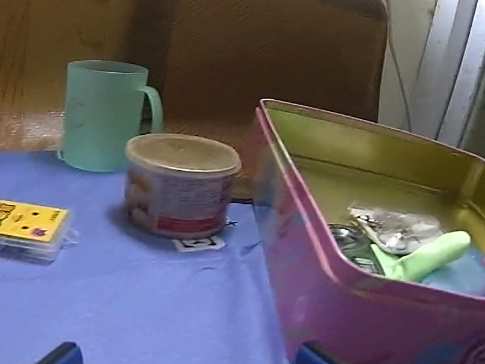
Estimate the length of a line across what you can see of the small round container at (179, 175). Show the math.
Actual span ≈ 7.3 cm
Edges: (125, 185), (231, 187)
Span in the image = √((231 - 125)² + (187 - 185)²) = 106 px
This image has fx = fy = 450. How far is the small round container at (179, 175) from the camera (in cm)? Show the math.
Depth = focal length × actual span / span in the image = 450 × 7.3 / 106 = 31.0 cm
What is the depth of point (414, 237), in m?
0.350
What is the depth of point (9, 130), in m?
0.447
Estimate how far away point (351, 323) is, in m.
0.199
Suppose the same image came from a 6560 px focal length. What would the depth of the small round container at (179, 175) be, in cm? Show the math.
Depth = focal length × actual span / span in the image = 6560 × 7.3 / 106 = 451.8 cm
